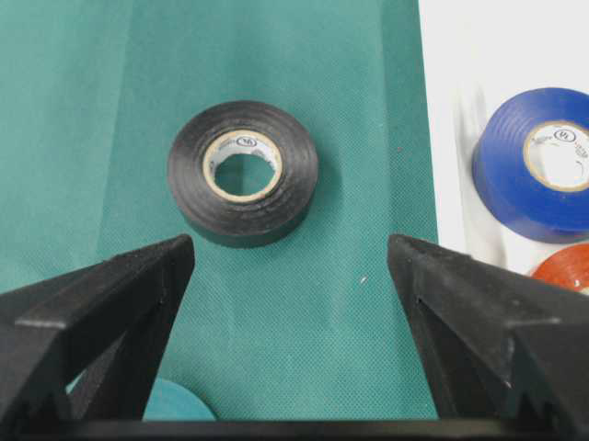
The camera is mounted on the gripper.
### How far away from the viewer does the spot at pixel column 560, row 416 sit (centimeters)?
7.8 cm

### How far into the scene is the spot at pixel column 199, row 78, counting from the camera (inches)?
12.4 in

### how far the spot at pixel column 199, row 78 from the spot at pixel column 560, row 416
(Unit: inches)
10.7 in

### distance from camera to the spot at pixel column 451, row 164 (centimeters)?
24.9 cm

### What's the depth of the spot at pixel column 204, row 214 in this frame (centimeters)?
26.8 cm

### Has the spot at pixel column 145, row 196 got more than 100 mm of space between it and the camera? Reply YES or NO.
YES

